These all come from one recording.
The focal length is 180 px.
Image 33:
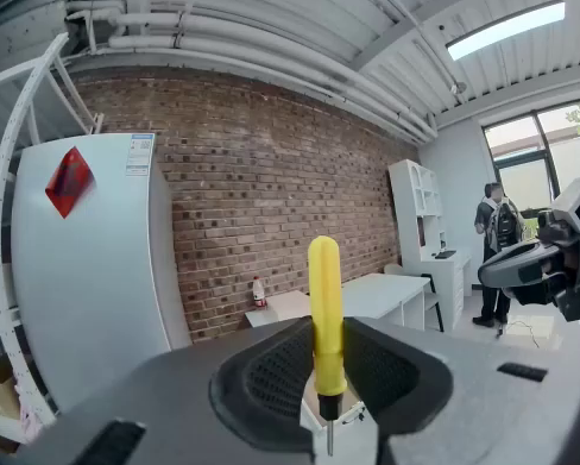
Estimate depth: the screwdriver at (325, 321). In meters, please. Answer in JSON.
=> {"result_m": 0.10}
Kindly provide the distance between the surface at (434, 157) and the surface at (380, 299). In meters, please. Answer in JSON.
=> {"result_m": 2.90}
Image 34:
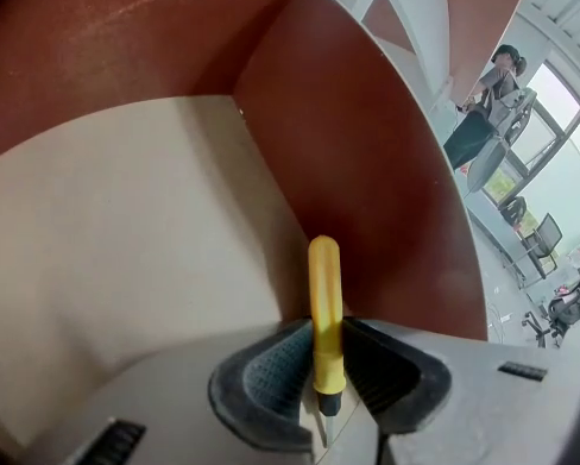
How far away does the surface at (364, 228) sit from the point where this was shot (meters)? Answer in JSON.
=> {"result_m": 0.10}
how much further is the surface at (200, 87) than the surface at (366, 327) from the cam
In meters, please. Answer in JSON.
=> {"result_m": 0.03}
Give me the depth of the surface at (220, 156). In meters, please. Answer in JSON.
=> {"result_m": 0.11}
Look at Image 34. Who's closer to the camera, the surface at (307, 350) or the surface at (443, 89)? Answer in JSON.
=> {"result": "surface at (307, 350)"}
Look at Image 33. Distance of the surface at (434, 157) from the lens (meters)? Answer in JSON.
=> {"result_m": 2.33}
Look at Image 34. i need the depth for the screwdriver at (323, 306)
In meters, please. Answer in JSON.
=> {"result_m": 0.10}
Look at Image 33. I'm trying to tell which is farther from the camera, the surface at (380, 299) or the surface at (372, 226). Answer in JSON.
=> {"result": "surface at (372, 226)"}
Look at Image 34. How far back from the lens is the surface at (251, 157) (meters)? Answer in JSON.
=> {"result_m": 0.13}
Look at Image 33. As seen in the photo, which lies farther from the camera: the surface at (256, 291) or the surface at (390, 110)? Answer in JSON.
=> {"result": "surface at (390, 110)"}
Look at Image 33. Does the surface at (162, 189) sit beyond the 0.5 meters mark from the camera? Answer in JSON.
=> {"result": true}
